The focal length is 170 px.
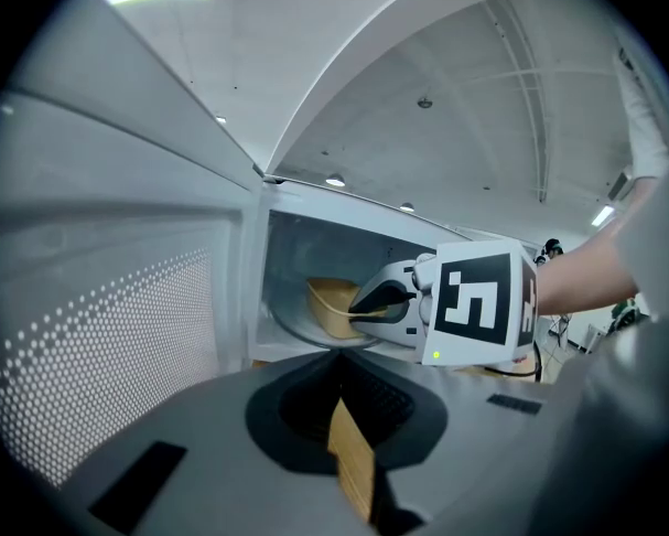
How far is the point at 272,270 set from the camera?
387 mm

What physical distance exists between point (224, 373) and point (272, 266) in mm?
282

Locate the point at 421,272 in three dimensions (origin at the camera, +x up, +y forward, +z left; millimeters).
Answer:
(-5, 151, -85)

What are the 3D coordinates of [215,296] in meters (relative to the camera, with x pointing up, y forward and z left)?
(-0.021, 0.109, 0.089)

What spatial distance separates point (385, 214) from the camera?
0.594 feet

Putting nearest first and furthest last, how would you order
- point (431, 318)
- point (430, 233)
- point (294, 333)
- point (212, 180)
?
point (212, 180) < point (431, 318) < point (430, 233) < point (294, 333)

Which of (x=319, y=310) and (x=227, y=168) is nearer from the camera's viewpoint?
(x=227, y=168)

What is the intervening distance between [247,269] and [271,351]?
127 millimetres

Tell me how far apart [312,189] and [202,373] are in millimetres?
189

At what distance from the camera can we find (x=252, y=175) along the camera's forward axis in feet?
0.364

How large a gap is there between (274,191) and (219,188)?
9.3cm

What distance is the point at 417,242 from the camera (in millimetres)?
200

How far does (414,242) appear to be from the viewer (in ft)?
0.655

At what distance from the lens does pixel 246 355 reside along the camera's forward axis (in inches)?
7.23

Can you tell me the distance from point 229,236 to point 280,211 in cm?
6.8

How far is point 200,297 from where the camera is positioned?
0.289ft

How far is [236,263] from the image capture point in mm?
129

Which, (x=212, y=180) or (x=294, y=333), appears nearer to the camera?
(x=212, y=180)

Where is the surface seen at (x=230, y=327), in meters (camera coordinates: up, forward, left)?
(-0.057, 0.140, 0.099)

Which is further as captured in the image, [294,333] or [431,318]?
[294,333]

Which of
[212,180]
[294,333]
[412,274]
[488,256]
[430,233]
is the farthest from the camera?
[294,333]

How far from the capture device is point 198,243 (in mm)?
77

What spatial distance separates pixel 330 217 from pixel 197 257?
12.9cm
